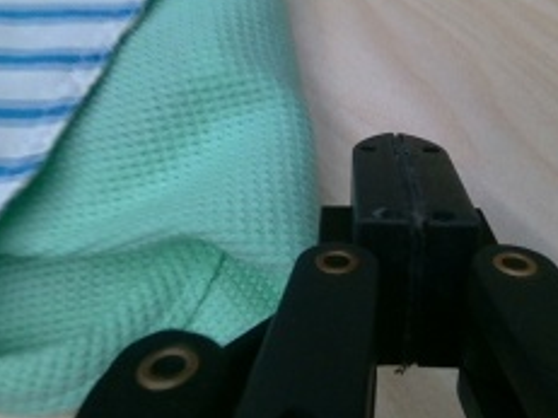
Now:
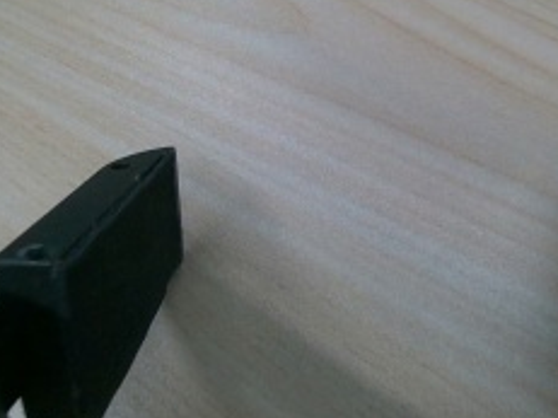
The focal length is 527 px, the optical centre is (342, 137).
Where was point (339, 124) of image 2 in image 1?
hidden
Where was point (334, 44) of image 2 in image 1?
[497, 182]
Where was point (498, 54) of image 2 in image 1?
out of view
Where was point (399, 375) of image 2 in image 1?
out of view
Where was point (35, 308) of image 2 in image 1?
on the gripper
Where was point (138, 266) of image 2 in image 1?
on the gripper
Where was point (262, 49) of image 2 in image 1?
hidden
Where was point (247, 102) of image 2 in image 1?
hidden
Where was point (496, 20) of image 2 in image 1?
out of view
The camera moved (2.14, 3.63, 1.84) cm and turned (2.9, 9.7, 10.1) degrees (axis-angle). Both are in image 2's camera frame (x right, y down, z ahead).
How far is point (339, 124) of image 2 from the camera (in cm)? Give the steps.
Same point in image 1: hidden, so can't triangulate
Estimated depth ≈ 11.6 cm
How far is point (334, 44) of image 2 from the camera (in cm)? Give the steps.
Same point in image 1: (497, 182)
Lens distortion: small
Without the rotation = (497, 182) rotated by (-2.9, -9.7, -10.1) degrees = (412, 187)
Disparity in y = 187 − 44 = 143 px
Pixels from centre = 187 − 137 = 50 px
Depth = (focal length × move down − pixels from centre × move ahead) / disparity = (527 × 3.63 − 50 × 1.84) / 143 = (1913.01 − 92) / 143 = 1821.01 / 143 = 12.7 cm
